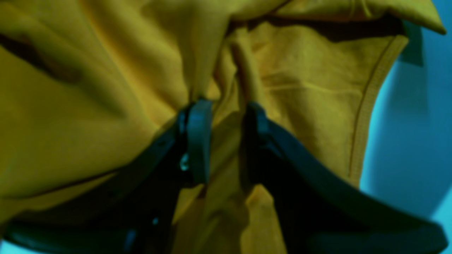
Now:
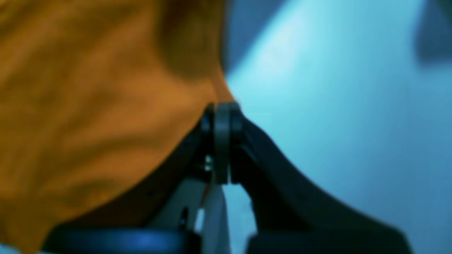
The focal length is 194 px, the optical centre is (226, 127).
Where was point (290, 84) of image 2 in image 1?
out of view
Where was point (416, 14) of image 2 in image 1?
out of view
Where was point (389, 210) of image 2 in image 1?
out of view
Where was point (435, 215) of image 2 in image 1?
out of view
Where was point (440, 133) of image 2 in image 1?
out of view
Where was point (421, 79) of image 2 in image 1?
out of view
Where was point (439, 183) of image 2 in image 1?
out of view
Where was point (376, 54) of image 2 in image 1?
out of view
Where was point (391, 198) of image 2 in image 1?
out of view
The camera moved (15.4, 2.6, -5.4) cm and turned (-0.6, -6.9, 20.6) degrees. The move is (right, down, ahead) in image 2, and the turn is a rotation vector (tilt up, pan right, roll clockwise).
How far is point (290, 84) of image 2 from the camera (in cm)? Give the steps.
In image 1: out of view, so can't triangulate
Depth ~ 15.6 cm
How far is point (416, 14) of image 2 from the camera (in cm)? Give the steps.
In image 1: out of view, so can't triangulate
Depth ~ 16.0 cm
